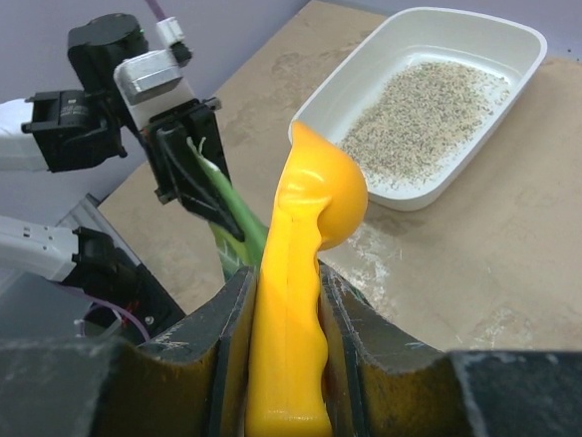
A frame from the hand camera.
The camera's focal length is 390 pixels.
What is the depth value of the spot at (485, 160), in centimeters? 58.2 centimeters.
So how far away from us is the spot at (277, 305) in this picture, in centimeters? About 12.0 centimeters from the camera.
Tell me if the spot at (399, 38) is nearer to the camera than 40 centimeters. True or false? False
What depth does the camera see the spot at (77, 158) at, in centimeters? About 40.7 centimeters from the camera.
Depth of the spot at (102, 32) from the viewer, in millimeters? 347 millimeters, roughly.
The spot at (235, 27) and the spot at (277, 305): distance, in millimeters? It's about 912 millimeters.
